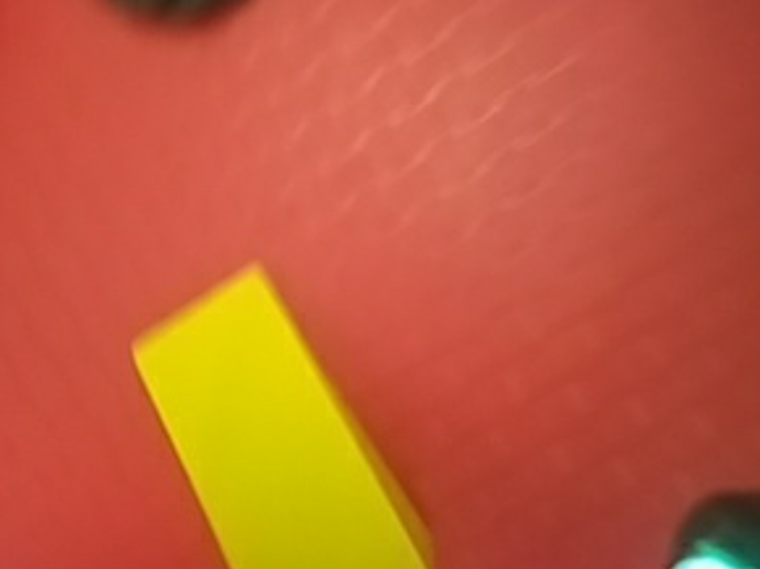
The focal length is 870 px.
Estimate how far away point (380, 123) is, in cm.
16.2
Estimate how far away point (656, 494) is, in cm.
16.0
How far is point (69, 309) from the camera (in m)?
0.17
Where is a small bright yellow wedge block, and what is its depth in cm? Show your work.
Position in the image: (325, 546)
Edges: (203, 507), (353, 421)
Size in the image = √((353 - 203)² + (507 - 421)²) = 173 px
Physical size ≈ 3.0 cm
Depth = focal length × physical size / size in the image = 870 × 3.0 / 173 = 15.1 cm
